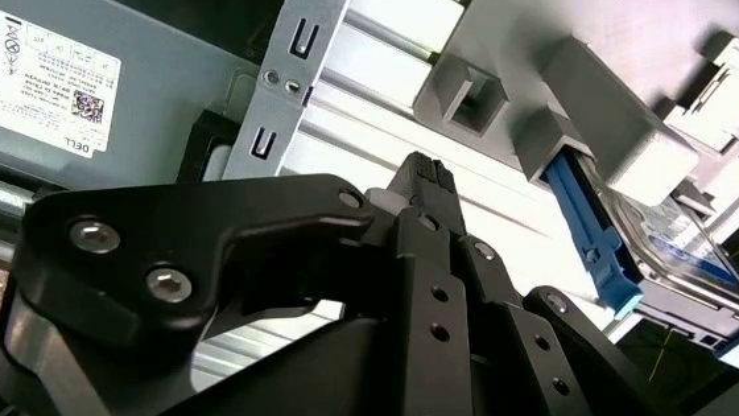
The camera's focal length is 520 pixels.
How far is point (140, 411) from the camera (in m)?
0.07
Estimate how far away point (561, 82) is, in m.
0.30
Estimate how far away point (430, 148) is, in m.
0.36
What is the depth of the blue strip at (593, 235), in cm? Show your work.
True size ≈ 2.1 cm
Endpoints: (574, 244), (612, 227)
Size in the image = √((612 − 574)² + (244 − 227)²) = 42 px
Depth = focal length × true size / size in the image = 520 × 2.1 / 42 = 26.0 cm
